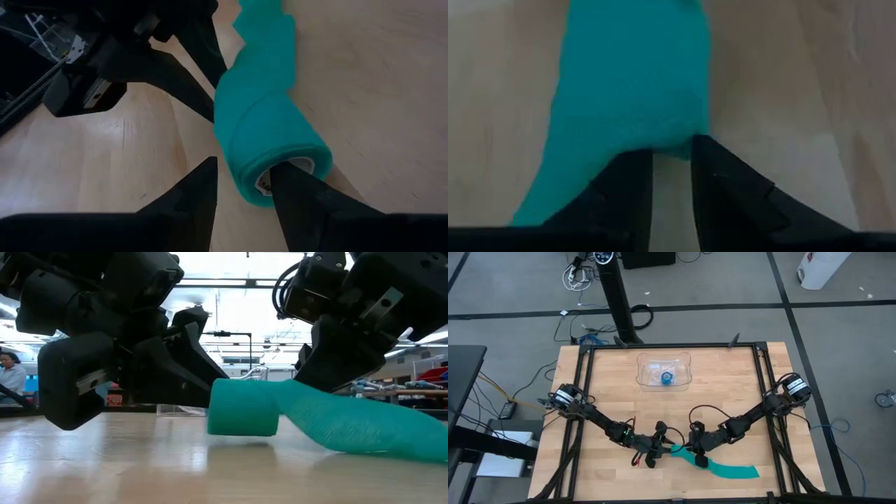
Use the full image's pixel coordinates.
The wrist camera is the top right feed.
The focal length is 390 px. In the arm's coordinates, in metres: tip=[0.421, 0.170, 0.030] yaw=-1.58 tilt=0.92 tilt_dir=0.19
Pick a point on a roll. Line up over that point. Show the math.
Roll: pixel (633, 49)
Where the gripper would land: (667, 151)
Offset right in the picture ≈ -0.005 m
Offset up in the picture ≈ 0.025 m
Picture right, in the arm's axes = (cos(yaw), sin(yaw)) = (cos(-1.58), sin(-1.58)) = (-0.009, -1.000)
Picture up, in the arm's axes = (-sin(yaw), cos(yaw)) = (1.000, -0.009)
Move = offset right · picture right + offset up · picture up = -0.005 · (-0.009, -1.000) + 0.025 · (1.000, -0.009) = (0.025, 0.005) m
Goal = tip + move = (0.421, 0.170) + (0.025, 0.005) = (0.446, 0.175) m
Length of the move = √(0.025² + 0.005²) = 0.025 m
Lined up before the move (within 0.02 m)? 0.025 ≥ 0.02, so no
